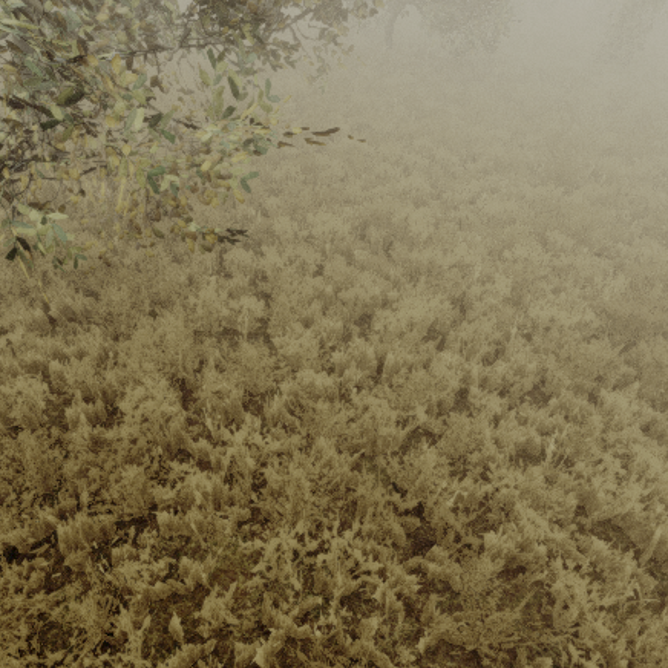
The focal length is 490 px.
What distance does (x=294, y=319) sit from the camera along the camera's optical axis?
5964mm

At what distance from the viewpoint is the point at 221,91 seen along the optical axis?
5134 millimetres

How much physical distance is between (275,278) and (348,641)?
4.83 m

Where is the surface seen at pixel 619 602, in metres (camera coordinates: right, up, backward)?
(2.25, -2.13, -3.83)

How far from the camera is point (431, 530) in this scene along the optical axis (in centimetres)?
423

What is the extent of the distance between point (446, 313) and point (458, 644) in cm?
402

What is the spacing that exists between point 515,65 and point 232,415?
62.9 ft

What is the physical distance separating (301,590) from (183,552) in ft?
3.52

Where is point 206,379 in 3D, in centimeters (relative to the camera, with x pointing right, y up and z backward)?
(-137, -49, -511)

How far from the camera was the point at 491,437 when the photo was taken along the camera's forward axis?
16.3 feet

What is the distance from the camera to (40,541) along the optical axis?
3.74 m

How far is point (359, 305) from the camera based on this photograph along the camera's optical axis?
6.51 metres

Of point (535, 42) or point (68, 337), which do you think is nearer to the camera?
point (68, 337)

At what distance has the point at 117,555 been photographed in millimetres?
3581

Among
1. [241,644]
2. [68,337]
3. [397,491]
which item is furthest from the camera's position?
[68,337]

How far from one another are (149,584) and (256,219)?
600 centimetres

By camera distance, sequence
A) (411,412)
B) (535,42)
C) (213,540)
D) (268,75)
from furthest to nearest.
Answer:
1. (535,42)
2. (268,75)
3. (411,412)
4. (213,540)

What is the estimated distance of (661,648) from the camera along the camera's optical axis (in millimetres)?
3268

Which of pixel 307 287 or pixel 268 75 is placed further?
pixel 268 75

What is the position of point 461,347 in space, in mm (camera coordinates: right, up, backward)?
(1584, -193, -6307)

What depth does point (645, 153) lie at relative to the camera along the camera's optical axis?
12141 millimetres

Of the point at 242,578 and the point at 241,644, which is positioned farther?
the point at 242,578

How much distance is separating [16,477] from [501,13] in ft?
60.7
